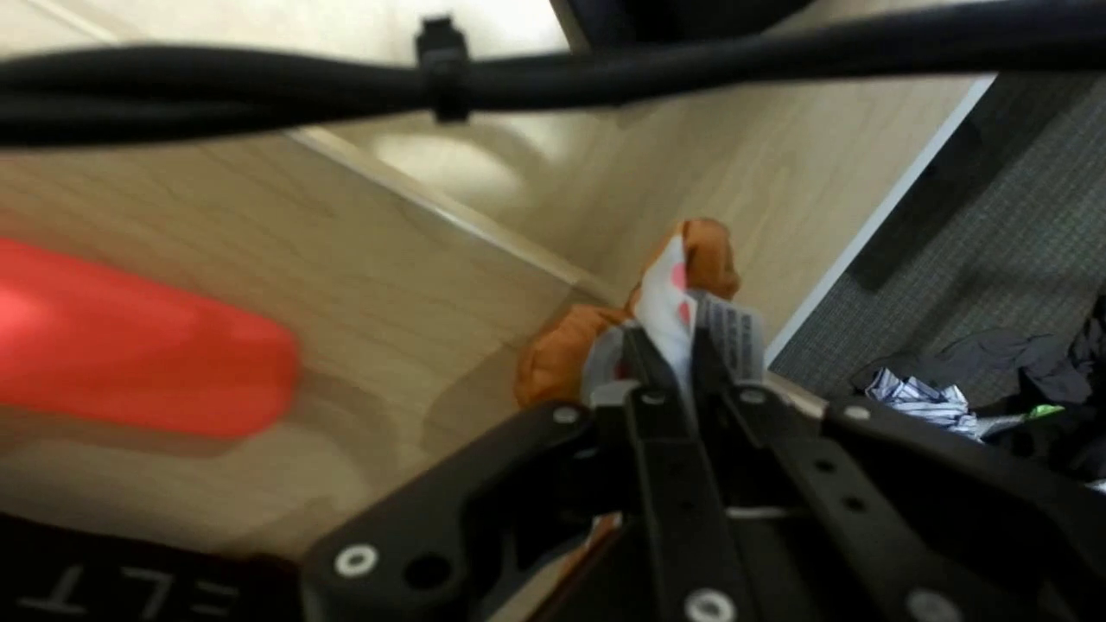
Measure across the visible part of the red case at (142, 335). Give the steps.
Actual span ≈ 3.8 cm
Opposite edges: (124, 424), (154, 282)
Span in the image = √((154 - 124)² + (424 - 282)²) = 145 px
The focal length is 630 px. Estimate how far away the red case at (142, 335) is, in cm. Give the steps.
Depth = focal length × actual span / span in the image = 630 × 3.8 / 145 = 16.5 cm
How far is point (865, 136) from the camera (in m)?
0.274
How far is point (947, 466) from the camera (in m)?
0.105
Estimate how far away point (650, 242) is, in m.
0.273
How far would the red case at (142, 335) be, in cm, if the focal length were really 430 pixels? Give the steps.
Depth = focal length × actual span / span in the image = 430 × 3.8 / 145 = 11.3 cm
